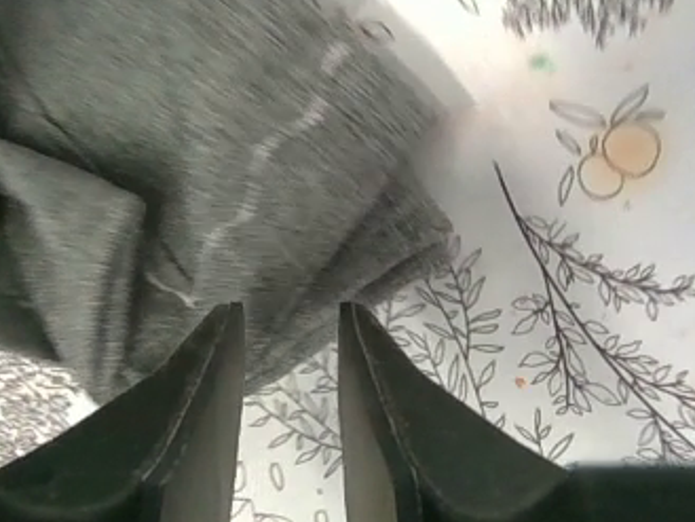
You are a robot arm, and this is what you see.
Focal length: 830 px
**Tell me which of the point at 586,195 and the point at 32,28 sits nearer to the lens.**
The point at 586,195

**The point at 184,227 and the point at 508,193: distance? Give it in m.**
0.070 m

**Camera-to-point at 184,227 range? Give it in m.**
0.183 m

